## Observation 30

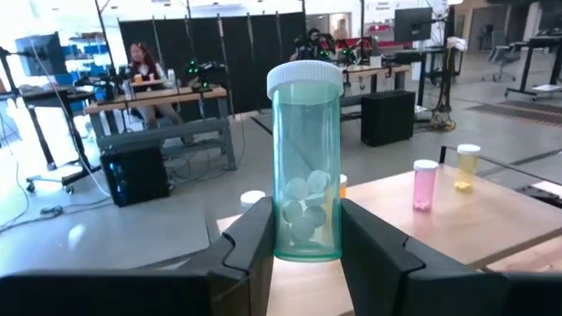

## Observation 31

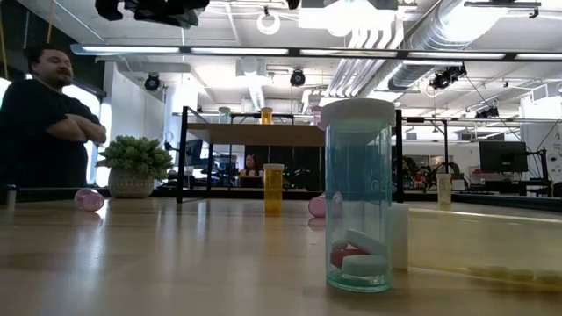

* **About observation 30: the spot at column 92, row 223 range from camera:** 8 ft
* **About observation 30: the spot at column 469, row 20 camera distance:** 17 ft
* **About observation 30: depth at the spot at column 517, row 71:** 16 ft
